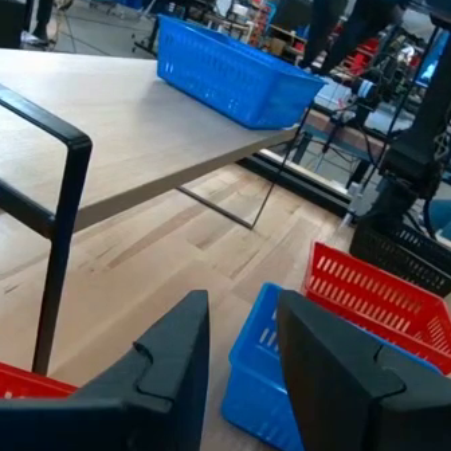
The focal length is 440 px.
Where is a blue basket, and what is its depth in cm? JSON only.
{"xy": [258, 90], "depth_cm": 39.9}
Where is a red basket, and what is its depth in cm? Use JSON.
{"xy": [375, 299], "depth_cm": 47.5}
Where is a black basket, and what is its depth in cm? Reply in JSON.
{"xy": [389, 246], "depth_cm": 58.5}
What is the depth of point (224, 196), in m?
0.639
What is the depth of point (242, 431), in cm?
29.7
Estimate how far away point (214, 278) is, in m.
0.447
